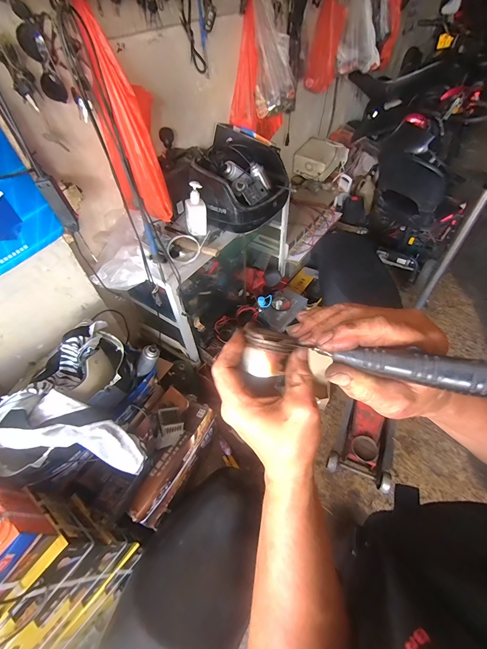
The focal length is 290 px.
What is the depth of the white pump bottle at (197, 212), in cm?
101.4
